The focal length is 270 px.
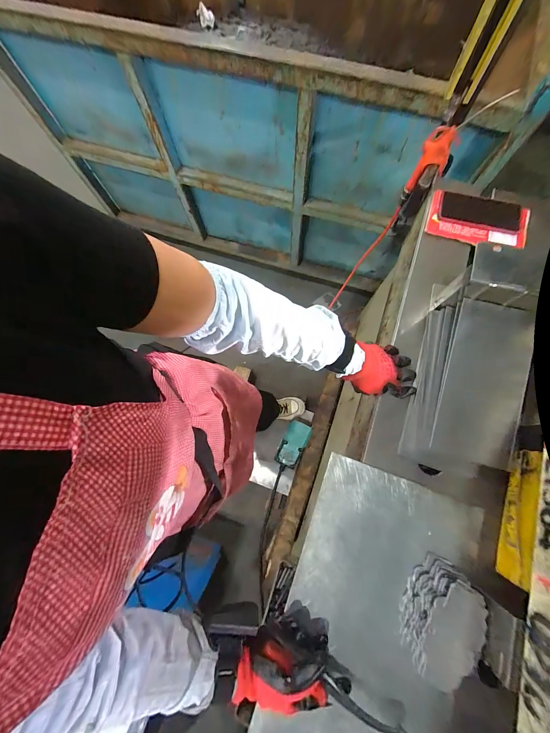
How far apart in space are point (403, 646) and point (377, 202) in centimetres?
121.5

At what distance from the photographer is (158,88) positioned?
888 mm

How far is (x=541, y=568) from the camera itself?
33.5 centimetres

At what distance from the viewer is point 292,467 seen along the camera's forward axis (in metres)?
1.23

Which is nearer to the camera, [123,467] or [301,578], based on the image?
[123,467]

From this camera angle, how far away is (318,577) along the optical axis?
42.6 centimetres

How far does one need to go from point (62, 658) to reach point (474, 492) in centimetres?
54.0

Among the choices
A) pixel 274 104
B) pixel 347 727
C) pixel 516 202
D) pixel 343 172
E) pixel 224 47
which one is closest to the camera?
pixel 347 727

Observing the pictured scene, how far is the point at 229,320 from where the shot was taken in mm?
270

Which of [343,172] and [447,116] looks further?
[343,172]

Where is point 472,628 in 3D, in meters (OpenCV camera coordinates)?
(0.272, 0.360, 0.367)

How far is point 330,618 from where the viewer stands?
41.4 cm

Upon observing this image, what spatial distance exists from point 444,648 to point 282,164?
1360mm

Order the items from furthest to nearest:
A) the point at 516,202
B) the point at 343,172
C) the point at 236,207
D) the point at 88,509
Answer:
the point at 236,207 → the point at 343,172 → the point at 516,202 → the point at 88,509

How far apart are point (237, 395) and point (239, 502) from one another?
1097 millimetres

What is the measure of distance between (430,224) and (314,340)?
46.4cm

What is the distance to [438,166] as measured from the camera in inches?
24.62

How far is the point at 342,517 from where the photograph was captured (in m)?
0.45

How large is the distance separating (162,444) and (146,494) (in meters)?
0.04

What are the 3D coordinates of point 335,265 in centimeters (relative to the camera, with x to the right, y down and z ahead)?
(33.8, -56.9, 150.1)

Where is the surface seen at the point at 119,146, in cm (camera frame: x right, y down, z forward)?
(-68.5, -96.7, 117.4)

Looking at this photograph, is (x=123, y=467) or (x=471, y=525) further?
(x=471, y=525)

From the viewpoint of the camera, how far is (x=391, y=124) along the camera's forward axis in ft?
2.57
